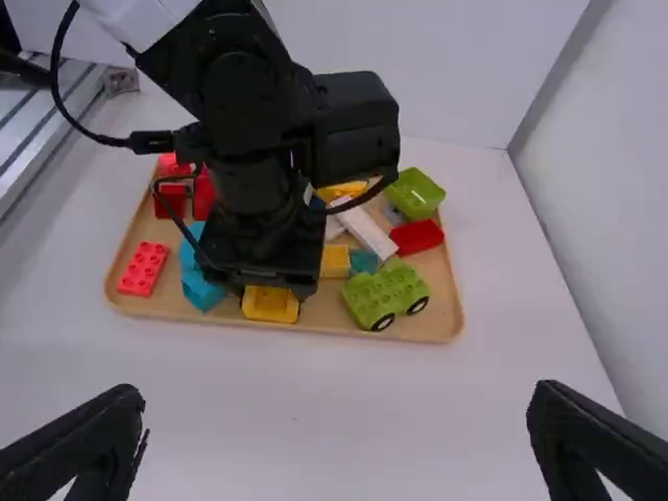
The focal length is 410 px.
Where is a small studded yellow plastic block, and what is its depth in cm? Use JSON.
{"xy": [263, 303], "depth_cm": 40.9}
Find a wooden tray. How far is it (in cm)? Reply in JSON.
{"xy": [436, 324], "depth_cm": 45.7}
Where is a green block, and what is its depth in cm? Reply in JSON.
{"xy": [413, 193], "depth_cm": 54.0}
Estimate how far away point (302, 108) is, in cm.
23.2
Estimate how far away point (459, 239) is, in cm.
55.9
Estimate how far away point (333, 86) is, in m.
0.256
